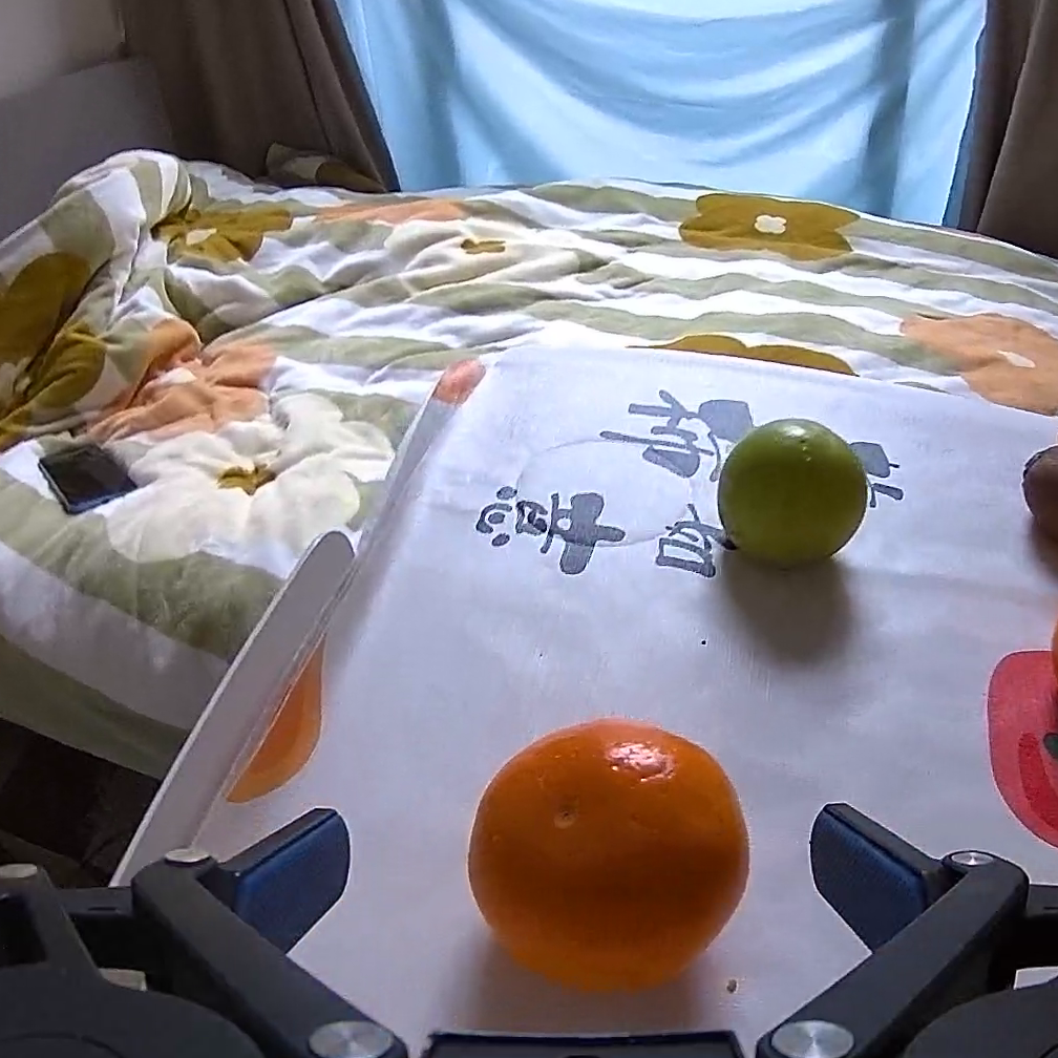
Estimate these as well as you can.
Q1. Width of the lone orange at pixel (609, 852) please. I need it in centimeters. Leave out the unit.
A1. 5.9

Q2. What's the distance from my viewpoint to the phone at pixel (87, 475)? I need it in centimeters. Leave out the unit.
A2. 65.4

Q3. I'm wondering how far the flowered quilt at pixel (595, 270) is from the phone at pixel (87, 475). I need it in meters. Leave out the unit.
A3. 0.680

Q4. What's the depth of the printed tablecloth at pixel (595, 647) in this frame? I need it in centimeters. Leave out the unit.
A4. 24.9

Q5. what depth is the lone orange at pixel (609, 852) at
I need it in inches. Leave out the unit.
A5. 5.8

